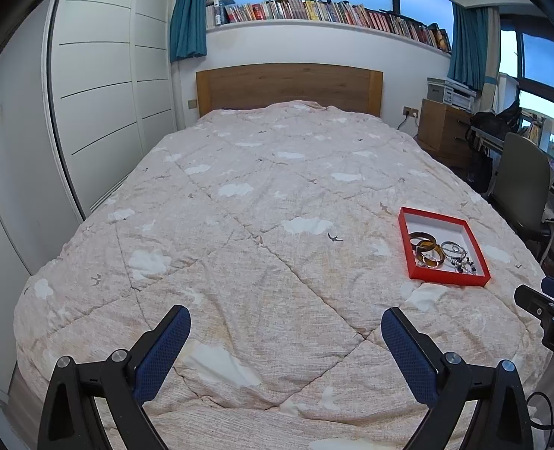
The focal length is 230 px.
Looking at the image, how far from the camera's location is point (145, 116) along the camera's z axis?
133.9cm

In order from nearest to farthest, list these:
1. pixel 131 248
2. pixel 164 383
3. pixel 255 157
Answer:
pixel 164 383 < pixel 131 248 < pixel 255 157

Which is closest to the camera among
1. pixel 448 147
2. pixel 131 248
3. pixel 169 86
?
pixel 131 248

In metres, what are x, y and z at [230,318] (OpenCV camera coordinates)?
(-0.074, 0.145, 0.333)

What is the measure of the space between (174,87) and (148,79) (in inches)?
17.80

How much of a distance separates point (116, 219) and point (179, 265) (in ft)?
1.049

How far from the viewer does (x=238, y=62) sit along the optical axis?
1582 millimetres

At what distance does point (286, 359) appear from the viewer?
277mm

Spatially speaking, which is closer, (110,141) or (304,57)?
(110,141)

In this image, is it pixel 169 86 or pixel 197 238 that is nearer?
pixel 197 238

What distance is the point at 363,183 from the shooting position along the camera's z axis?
0.707 meters

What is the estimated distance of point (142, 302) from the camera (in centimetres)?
34.5

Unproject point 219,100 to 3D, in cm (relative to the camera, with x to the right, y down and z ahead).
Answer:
(-49.5, -107.8, 172.3)

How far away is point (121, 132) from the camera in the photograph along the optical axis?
1086mm

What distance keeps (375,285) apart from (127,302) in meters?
0.454

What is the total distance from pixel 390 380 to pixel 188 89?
2295 mm

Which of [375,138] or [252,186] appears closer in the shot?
[252,186]

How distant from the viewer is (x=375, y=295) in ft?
1.150

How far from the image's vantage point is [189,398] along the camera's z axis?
0.225 metres

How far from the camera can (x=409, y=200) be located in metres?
0.618

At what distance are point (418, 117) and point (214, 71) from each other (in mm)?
1892

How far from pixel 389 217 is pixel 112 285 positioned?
659mm

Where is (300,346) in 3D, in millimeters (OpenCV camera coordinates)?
(33, 173, 296)
